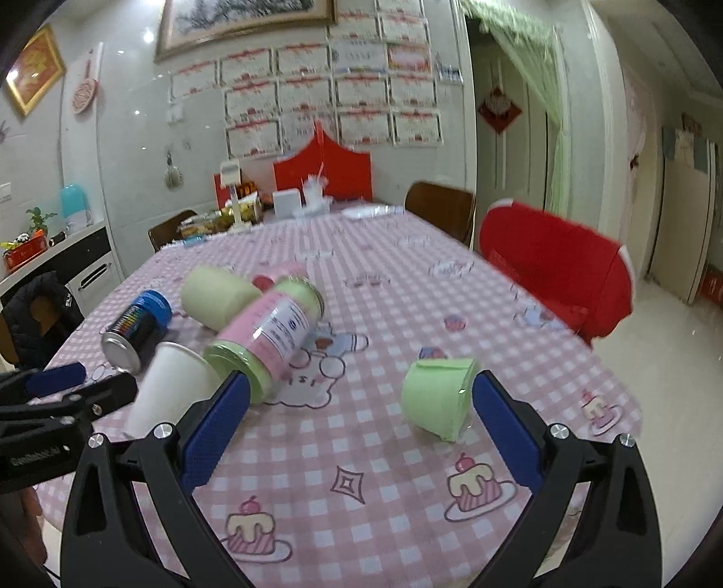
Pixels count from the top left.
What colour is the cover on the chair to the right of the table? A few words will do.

Bright red with white trim

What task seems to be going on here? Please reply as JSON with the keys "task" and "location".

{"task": "picking up or sorting cups and containers with grippers", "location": "a dining table"}

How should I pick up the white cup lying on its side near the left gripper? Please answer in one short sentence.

Grip it gently around its sides so that it doesn't get crushed or roll away.

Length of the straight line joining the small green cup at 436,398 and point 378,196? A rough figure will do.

~136cm.

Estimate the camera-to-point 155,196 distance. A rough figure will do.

~112cm.

